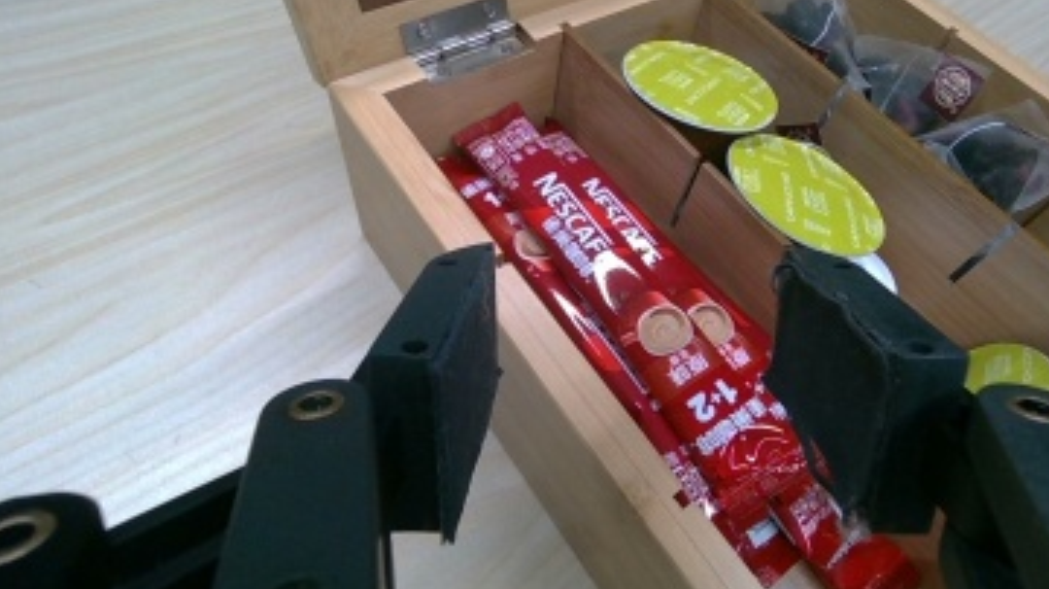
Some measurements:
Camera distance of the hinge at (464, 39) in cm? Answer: 20.4 centimeters.
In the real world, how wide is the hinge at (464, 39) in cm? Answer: 2.0 centimeters.
